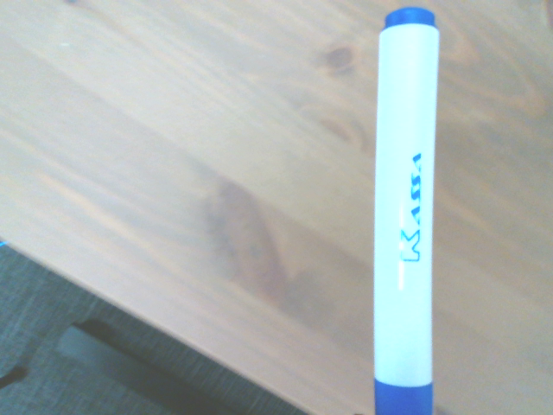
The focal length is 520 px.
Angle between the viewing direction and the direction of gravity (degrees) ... 14 degrees
